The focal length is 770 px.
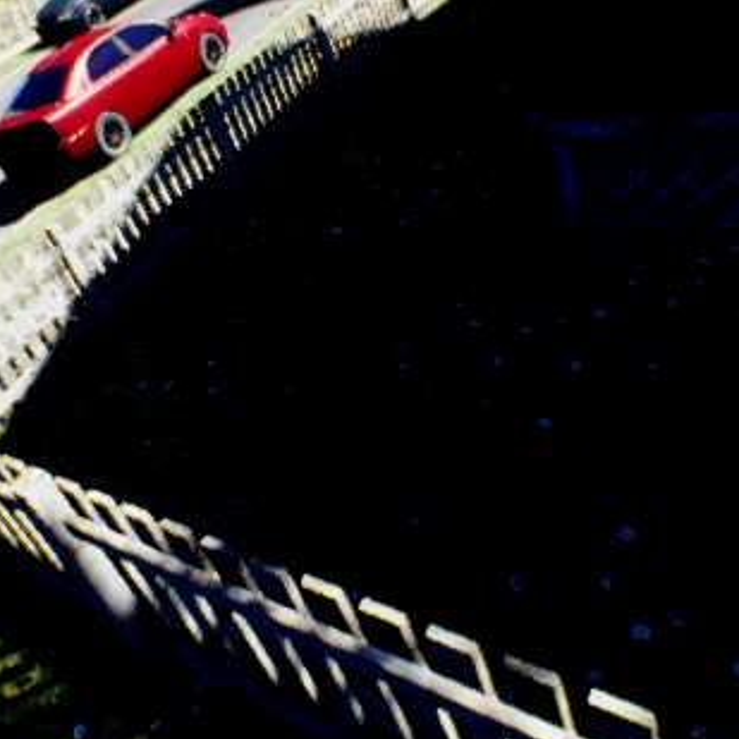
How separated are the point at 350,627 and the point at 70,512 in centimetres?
166

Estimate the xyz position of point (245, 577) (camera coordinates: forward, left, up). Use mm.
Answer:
(3112, 515, -801)

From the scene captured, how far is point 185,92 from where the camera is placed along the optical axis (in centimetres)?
1261

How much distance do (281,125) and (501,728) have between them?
8216 mm

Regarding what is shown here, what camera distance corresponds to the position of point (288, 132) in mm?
9594

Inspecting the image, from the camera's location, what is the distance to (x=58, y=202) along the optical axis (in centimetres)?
1041

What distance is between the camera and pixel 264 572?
2946mm

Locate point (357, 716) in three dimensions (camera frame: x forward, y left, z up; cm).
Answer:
(354, 9, -145)

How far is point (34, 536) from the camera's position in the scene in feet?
14.7

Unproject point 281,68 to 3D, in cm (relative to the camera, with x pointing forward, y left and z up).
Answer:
(934, 115, 388)

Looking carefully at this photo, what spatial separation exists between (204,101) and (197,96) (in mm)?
4466

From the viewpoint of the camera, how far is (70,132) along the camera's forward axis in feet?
33.5

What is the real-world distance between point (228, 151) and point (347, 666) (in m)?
6.77

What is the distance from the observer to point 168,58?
11.7m

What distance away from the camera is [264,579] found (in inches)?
118

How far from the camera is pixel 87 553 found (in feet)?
12.9
